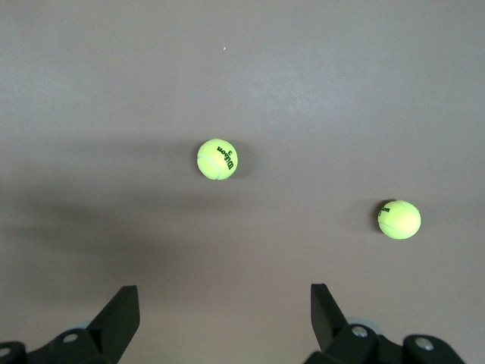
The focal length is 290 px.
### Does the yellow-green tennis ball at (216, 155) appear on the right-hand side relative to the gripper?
No

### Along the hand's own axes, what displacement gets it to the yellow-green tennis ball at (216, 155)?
Left by 1.2 inches, then up by 2.7 inches, then forward by 12.3 inches

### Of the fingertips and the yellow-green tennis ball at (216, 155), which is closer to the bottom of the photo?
The fingertips

